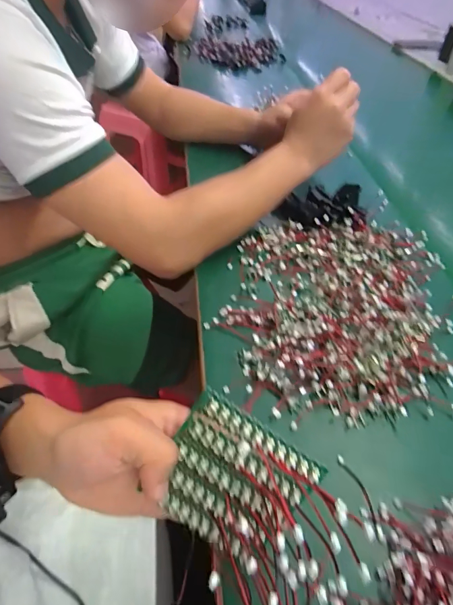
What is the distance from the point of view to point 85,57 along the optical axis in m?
0.48

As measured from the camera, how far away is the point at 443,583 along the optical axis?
0.23 meters

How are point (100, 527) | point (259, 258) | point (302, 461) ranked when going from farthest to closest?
point (259, 258), point (100, 527), point (302, 461)

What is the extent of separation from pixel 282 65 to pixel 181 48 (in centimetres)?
32.1

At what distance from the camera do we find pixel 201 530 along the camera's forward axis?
0.23 metres

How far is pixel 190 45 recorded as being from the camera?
116.2cm

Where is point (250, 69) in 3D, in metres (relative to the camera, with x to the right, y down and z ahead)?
(0.064, -0.625, 1.035)

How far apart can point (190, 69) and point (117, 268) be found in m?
0.81

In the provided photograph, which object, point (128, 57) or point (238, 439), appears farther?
point (128, 57)

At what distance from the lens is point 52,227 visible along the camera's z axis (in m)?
0.61

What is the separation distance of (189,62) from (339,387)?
1.16m

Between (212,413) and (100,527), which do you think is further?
(100,527)

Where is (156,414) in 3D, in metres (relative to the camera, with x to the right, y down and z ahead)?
(-0.044, 0.069, 0.235)

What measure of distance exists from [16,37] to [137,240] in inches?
8.45

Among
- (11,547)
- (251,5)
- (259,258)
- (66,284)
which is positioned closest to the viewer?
(11,547)

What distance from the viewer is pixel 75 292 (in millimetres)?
604

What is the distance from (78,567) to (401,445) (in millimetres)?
307

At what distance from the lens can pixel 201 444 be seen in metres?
0.22

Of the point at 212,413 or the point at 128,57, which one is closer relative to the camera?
the point at 212,413

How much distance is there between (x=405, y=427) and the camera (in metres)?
0.34

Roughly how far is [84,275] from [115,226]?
214mm

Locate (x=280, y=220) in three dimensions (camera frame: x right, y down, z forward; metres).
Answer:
(0.074, -0.114, 0.533)

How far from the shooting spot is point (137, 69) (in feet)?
2.19
